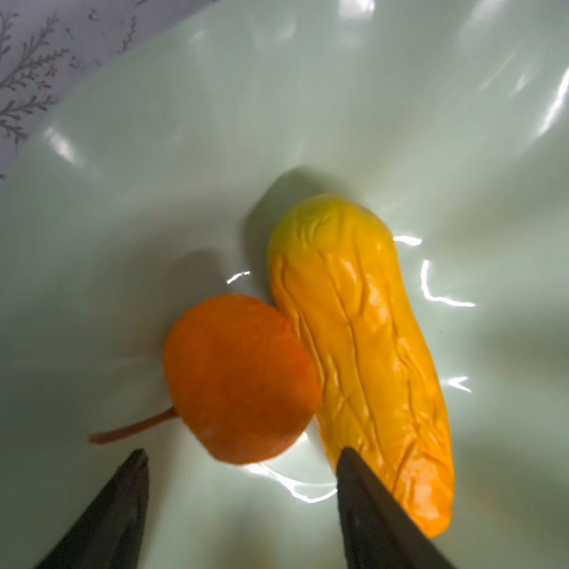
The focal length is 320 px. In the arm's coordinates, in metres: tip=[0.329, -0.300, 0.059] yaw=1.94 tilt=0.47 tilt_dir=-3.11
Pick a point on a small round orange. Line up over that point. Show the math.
Small round orange: at (242, 380)
Where the gripper would land: (223, 411)
Gap right in the picture ≈ 0.000 m
Gap up in the picture ≈ 0.026 m
Picture right, in the arm's axes = (cos(yaw), sin(yaw)) = (cos(1.94), sin(1.94)) = (-0.361, 0.933)
Picture up, in the arm's axes = (-sin(yaw), cos(yaw)) = (-0.933, -0.361)
Move = gap right × picture right + gap up × picture up = 0.000 × (-0.361, 0.933) + 0.026 × (-0.933, -0.361) = (-0.024, -0.009) m
New position = tip + move = (0.329, -0.300) + (-0.024, -0.009) = (0.305, -0.309) m
Distance to move = √((-0.024)² + (-0.009)²) = 0.026 m
Lined up to begin with (within 0.02 m)? 0.026 ≥ 0.02, so no
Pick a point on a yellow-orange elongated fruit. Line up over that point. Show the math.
Yellow-orange elongated fruit: at (362, 354)
Where the gripper would land: (223, 411)
Gap right in the picture ≈ 0.039 m
Gap up in the picture ≈ 0.030 m
Picture right, in the arm's axes = (cos(yaw), sin(yaw)) = (cos(1.94), sin(1.94)) = (-0.361, 0.933)
Picture up, in the arm's axes = (-sin(yaw), cos(yaw)) = (-0.933, -0.361)
Move = gap right × picture right + gap up × picture up = 0.039 × (-0.361, 0.933) + 0.030 × (-0.933, -0.361) = (-0.042, 0.026) m
New position = tip + move = (0.329, -0.300) + (-0.042, 0.026) = (0.287, -0.274) m
Distance to move = √((-0.042)² + 0.026²) = 0.049 m
Lined up to begin with (within 0.02 m)? 0.049 ≥ 0.02, so no
